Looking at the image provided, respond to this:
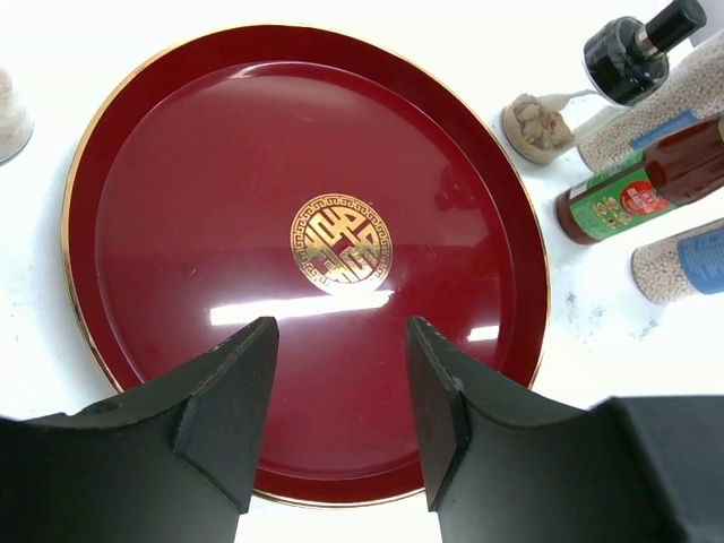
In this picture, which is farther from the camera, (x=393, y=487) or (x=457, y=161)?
(x=457, y=161)

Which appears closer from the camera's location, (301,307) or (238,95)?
(301,307)

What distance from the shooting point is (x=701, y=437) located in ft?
0.10

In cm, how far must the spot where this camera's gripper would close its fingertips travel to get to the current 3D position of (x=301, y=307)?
11.5

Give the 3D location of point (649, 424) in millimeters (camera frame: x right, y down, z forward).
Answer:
(22, 11, 32)

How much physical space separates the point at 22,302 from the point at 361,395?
18.1 cm

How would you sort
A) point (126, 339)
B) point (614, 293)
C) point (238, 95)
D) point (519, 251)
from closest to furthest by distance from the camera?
point (126, 339) < point (238, 95) < point (519, 251) < point (614, 293)

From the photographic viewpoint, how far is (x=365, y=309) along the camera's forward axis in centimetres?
27.7

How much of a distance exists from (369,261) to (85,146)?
16.9cm

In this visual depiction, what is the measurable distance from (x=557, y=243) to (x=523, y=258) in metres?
0.06

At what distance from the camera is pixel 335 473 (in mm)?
240

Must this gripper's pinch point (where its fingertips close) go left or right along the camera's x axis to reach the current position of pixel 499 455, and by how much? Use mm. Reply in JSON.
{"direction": "right", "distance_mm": 23}

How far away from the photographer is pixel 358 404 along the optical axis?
0.26 meters

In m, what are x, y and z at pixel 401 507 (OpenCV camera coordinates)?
(0.027, 0.133, 0.254)

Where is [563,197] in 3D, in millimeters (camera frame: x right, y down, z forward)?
(180, -69, 376)

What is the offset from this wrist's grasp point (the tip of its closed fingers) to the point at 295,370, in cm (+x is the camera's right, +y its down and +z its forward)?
(-2.8, 3.6, 10.0)

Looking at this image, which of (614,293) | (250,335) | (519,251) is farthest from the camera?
(614,293)

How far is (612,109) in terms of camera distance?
31.9 cm

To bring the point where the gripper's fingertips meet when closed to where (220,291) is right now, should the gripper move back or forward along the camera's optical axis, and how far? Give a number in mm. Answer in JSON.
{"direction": "forward", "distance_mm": 96}

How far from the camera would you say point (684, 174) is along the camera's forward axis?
0.29m

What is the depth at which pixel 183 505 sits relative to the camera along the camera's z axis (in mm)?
74

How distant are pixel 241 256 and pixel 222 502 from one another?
7.01 inches

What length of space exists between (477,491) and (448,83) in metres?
0.37

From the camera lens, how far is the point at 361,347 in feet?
0.88

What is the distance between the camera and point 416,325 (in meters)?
0.13

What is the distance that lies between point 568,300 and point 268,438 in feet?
0.85

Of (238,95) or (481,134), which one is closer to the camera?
(238,95)
